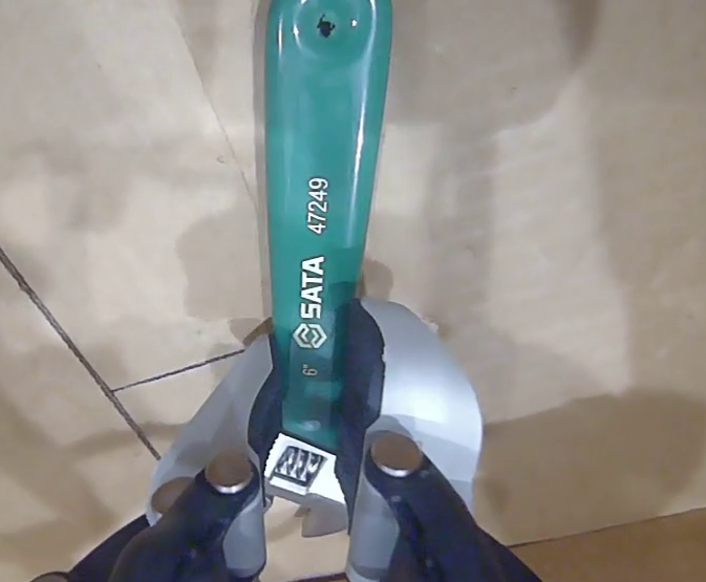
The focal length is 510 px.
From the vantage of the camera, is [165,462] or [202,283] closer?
[165,462]

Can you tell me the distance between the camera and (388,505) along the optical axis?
7.9 cm

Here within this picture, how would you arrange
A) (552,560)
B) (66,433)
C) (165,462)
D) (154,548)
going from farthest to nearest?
1. (552,560)
2. (66,433)
3. (165,462)
4. (154,548)

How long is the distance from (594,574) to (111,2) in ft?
0.66

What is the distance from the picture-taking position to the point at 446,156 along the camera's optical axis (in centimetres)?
10.5

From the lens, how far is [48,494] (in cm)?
15.0

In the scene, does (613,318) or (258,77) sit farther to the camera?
(613,318)

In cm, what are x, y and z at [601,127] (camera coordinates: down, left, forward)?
(-3.2, -4.8, 10.3)

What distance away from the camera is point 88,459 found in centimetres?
14.2

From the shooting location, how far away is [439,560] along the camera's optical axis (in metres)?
0.07

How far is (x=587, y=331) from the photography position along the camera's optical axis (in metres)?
0.13

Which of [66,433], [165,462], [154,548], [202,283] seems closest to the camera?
[154,548]

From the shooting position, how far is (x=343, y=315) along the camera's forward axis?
0.384 ft

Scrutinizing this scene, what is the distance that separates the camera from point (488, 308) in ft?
0.41

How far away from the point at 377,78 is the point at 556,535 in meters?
0.16

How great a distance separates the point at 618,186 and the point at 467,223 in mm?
32

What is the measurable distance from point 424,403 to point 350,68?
62mm

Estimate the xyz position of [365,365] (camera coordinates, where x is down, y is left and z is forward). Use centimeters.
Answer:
(1.5, -0.2, 10.4)

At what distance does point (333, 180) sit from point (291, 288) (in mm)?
26

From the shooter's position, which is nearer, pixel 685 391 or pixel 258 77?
pixel 258 77

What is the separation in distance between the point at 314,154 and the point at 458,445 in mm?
62

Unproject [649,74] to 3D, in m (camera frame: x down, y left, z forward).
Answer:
(-0.040, -0.055, 0.098)

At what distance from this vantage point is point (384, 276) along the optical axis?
0.388 ft
